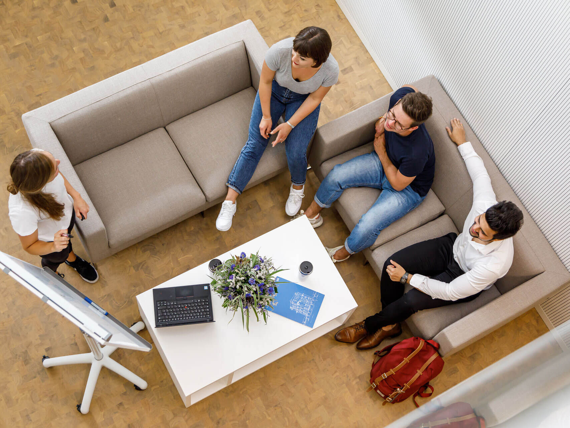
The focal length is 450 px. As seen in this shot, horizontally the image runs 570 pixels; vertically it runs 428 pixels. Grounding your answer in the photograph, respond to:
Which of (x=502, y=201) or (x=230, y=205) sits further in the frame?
(x=230, y=205)

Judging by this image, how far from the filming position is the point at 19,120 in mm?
2951

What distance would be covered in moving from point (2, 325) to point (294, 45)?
84.2 inches

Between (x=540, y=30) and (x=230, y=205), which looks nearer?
(x=540, y=30)

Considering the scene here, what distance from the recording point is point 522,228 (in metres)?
2.37

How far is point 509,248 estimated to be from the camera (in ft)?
6.98

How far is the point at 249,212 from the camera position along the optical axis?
2.91 metres

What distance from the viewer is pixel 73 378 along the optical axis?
2.42 metres

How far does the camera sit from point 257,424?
8.02 ft

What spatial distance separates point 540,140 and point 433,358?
1.22 meters

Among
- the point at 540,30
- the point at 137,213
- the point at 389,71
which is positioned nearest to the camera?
the point at 540,30

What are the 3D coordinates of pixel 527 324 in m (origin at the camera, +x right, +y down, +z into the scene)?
(1.49, 0.68, 2.79)

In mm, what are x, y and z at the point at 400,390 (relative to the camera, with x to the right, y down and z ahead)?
(603, 918, 2375)

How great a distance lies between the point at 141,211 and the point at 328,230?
3.81ft

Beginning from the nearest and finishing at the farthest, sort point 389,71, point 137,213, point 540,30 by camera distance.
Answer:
point 540,30 → point 137,213 → point 389,71

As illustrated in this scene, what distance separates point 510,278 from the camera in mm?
2377

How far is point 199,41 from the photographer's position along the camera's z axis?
2531 millimetres

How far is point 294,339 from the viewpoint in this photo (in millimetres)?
2322

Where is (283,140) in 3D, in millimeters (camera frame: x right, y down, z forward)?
(-8, -412, 2547)

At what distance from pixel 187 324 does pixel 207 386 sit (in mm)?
390

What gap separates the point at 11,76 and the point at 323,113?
84.0 inches

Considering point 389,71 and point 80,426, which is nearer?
point 80,426

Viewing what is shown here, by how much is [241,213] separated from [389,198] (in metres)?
0.94
